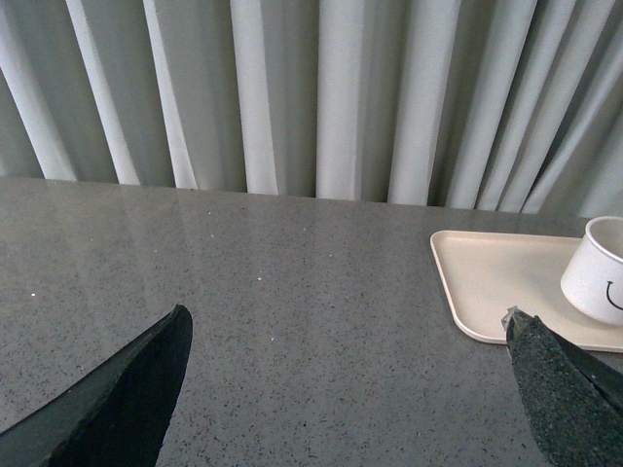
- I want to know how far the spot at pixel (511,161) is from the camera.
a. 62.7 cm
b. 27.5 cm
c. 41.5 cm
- a.
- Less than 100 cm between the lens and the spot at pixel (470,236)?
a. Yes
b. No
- a.
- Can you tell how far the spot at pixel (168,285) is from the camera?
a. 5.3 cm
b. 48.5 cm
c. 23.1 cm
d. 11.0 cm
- b.
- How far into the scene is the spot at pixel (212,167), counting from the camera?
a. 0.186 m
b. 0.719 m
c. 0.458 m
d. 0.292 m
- b.
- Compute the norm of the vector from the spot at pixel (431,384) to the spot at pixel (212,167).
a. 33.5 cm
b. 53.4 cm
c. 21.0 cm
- b.
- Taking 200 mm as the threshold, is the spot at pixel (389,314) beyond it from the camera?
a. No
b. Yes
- b.
